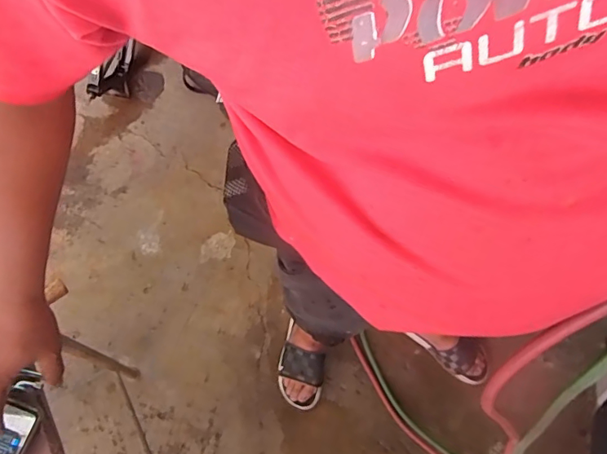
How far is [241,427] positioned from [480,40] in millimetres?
1177

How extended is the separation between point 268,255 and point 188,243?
23.8 cm

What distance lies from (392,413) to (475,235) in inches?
42.45

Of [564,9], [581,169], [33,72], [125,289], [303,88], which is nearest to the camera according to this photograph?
[564,9]

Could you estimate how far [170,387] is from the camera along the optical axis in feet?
4.026

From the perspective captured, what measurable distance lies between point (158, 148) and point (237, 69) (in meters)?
1.362

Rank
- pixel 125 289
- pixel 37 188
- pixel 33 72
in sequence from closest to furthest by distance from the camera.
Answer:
pixel 33 72 < pixel 37 188 < pixel 125 289

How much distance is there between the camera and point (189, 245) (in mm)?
1403

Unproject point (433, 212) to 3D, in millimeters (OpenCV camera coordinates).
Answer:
(70, -8, 281)

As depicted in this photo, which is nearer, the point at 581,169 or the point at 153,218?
the point at 581,169

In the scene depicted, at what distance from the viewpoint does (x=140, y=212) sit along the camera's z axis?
4.718 ft

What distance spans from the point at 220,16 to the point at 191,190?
51.53 inches

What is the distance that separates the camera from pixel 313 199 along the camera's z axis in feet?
1.076

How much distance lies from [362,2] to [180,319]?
123.1 cm

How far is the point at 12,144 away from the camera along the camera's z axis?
0.386 meters

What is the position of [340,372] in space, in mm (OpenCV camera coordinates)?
(89, 380, 1280)

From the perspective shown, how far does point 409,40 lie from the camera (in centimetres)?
19.8

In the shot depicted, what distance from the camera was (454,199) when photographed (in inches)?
10.72

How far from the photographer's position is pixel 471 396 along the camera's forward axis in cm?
131.2

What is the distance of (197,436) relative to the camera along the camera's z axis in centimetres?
118.2

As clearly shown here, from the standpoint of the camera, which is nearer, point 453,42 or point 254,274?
point 453,42

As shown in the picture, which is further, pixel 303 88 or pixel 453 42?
pixel 303 88

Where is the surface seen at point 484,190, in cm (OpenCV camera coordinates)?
(9.1, -1.9, 26.5)
